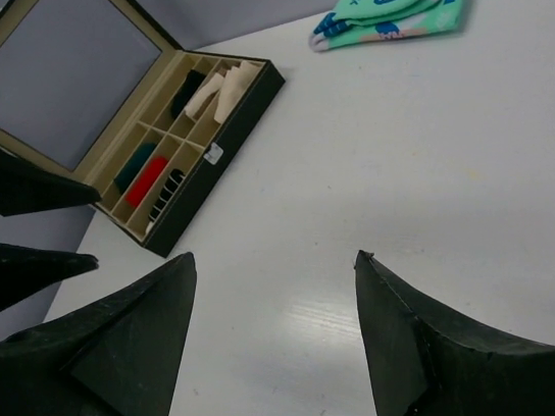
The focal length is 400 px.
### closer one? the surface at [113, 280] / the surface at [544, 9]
surface at [544, 9]

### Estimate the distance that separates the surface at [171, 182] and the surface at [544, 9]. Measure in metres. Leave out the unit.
0.523

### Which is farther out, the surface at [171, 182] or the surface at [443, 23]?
surface at [171, 182]

